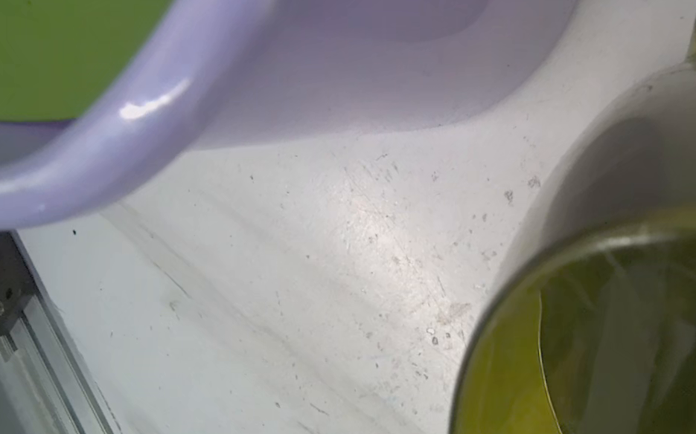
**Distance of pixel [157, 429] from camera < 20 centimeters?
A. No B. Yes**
A

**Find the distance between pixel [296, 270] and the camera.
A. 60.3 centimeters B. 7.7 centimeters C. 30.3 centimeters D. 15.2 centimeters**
C

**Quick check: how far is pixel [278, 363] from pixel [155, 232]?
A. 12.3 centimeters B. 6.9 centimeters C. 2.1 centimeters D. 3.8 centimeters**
A

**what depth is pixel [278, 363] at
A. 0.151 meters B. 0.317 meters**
B

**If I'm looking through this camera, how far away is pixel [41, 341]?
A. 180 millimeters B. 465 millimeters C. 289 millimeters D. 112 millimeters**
B

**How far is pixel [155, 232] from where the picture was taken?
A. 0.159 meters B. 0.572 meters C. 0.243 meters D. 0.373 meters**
D

